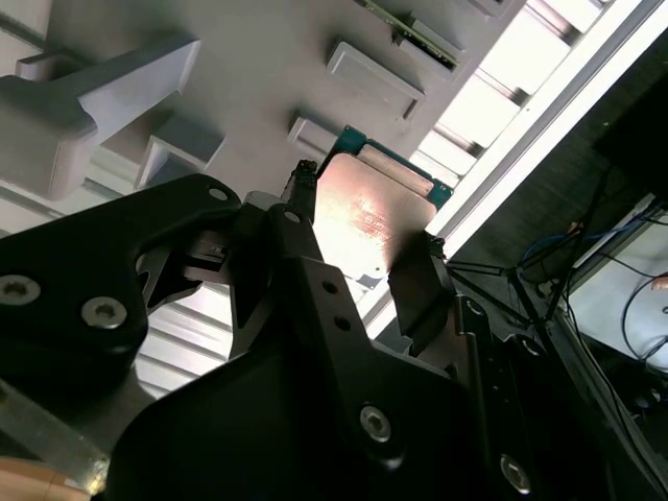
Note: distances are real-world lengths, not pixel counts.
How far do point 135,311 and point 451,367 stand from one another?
6.9 cm

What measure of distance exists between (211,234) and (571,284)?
4.463ft

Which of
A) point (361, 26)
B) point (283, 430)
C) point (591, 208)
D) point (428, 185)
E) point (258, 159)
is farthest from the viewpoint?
point (591, 208)

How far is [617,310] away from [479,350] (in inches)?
57.61

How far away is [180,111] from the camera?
0.254 m

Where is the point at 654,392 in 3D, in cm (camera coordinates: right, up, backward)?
(125.8, -56.4, -159.5)

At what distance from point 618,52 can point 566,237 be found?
1.033 metres

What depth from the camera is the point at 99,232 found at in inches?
3.06

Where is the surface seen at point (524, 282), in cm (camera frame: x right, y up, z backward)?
(60.6, -10.7, -130.1)

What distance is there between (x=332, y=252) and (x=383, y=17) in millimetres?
140

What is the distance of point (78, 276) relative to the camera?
0.221 ft

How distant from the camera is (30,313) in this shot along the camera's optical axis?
0.058 m

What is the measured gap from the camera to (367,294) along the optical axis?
1.125ft

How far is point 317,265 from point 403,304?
0.197ft

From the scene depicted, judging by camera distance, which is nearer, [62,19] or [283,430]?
[283,430]

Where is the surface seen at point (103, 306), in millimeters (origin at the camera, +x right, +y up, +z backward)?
(-36, -9, -65)

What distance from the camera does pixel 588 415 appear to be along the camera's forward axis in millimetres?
92

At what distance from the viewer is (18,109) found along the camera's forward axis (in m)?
0.116

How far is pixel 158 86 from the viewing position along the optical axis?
0.676 feet

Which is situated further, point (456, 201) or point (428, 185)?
point (456, 201)

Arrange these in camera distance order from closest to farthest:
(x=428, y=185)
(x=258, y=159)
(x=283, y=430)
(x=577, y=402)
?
1. (x=283, y=430)
2. (x=577, y=402)
3. (x=428, y=185)
4. (x=258, y=159)

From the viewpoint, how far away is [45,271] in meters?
0.065

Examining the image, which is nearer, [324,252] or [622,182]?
[324,252]
